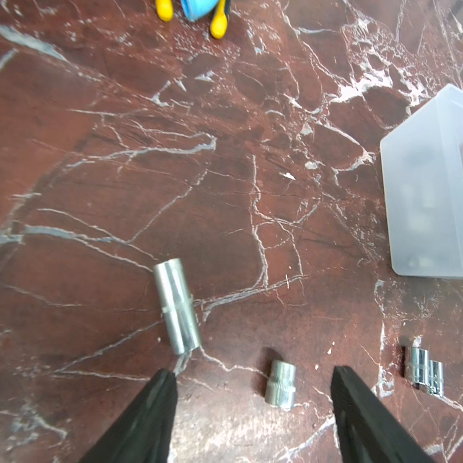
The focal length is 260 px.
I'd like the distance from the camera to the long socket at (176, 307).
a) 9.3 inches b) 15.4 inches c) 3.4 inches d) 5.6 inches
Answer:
d
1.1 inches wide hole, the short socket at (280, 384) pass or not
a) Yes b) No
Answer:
a
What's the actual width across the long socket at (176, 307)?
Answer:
0.7 inches
